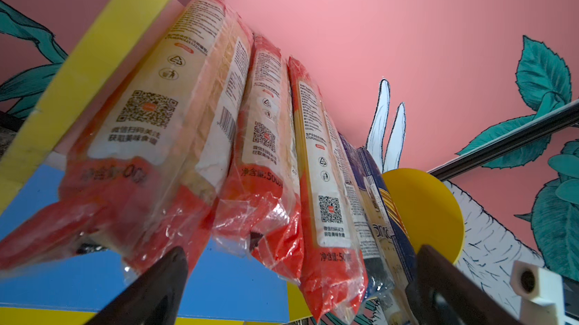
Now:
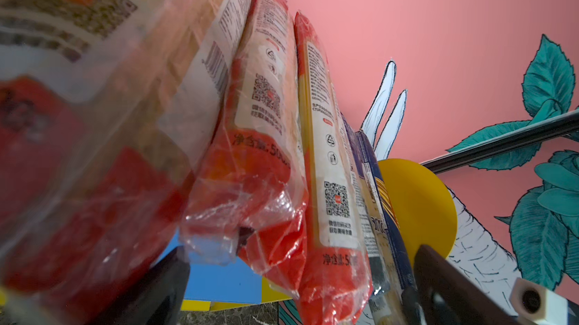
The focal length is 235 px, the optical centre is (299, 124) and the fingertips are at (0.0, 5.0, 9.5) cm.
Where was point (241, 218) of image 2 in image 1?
[250, 225]
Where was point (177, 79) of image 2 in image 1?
[203, 139]
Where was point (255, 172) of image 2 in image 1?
[257, 192]
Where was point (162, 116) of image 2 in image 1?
[197, 164]
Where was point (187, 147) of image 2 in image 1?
[213, 180]
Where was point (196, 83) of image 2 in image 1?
[215, 138]
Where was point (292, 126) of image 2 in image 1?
[286, 155]
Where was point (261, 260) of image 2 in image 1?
[270, 257]
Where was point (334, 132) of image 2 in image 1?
[326, 154]
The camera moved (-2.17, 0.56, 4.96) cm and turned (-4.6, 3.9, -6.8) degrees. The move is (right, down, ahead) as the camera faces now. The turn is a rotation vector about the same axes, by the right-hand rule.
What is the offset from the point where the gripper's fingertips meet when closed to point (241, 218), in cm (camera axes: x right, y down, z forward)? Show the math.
Match in image 1: (250, 225)
Lens distortion: small, but non-square pixels can throw off triangulation
Depth by eye ≈ 9.1 cm
Right of the camera ≈ -2.3 cm
Down from the camera ≈ 3.4 cm
Offset = (right, down, depth) − fingertips = (-2.3, 3.4, 9.1) − (0.0, 5.0, 9.5) = (-2.3, -1.6, -0.4) cm
Would closing now pinch that exact spot? maybe
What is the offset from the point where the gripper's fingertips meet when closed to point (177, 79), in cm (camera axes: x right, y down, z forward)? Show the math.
Match in image 1: (203, 139)
Lens distortion: small, but non-square pixels can throw off triangulation
Depth by eye ≈ 8.6 cm
Right of the camera = (x − centre x) × depth ÷ focal length = (177 − 299) × 8.6 ÷ 235 = -4.5 cm
Down from the camera = (y − centre y) × depth ÷ focal length = (79 − 124) × 8.6 ÷ 235 = -1.6 cm
Offset = (right, down, depth) − fingertips = (-4.5, -1.6, 8.6) − (0.0, 5.0, 9.5) = (-4.5, -6.6, -0.9) cm
Would closing now pinch that exact spot? no
